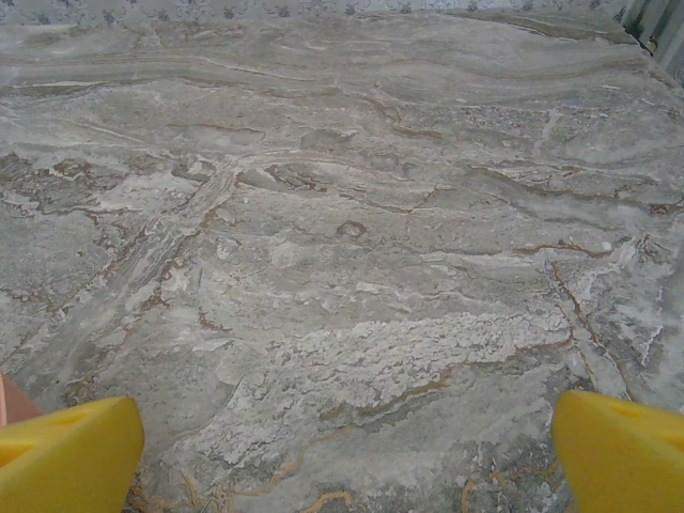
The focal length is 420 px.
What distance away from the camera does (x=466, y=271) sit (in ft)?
0.634

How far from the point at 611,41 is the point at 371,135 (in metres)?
0.236

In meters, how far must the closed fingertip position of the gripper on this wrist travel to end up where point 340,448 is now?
0.062

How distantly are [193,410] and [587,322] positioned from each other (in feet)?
0.535

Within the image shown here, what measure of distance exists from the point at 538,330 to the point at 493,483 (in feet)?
0.214

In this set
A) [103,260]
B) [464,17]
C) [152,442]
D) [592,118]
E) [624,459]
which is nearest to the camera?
[624,459]

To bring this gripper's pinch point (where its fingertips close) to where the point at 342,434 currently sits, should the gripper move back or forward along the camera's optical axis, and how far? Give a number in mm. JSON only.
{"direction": "forward", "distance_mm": 56}

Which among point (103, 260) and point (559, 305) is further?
point (103, 260)

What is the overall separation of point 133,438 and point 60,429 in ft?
0.063

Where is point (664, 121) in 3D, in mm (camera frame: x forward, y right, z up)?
(264, 205, 87)

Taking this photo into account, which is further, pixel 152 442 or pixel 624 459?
pixel 152 442

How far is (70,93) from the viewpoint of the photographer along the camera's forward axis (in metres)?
0.304

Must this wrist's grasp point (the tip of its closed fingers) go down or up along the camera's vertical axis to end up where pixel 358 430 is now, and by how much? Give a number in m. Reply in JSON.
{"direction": "down", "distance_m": 0.027}

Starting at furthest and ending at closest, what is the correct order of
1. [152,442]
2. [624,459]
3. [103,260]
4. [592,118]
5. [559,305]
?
[592,118] > [103,260] > [559,305] > [152,442] > [624,459]

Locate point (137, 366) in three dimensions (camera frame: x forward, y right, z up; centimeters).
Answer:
(16.8, -8.4, -4.4)

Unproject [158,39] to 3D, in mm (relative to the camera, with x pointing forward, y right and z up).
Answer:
(357, -159, 188)

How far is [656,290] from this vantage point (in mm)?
184

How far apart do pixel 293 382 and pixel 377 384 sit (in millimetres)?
33

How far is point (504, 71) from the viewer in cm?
30.9

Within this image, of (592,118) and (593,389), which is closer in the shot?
(593,389)

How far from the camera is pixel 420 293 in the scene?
0.187 meters

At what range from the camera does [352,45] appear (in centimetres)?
34.0

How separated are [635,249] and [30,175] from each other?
13.12 inches

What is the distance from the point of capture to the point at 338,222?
215 mm

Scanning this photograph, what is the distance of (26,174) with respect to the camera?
0.808 feet

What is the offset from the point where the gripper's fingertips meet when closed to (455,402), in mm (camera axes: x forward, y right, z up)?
(62, 41, -19)

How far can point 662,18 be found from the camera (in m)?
0.374
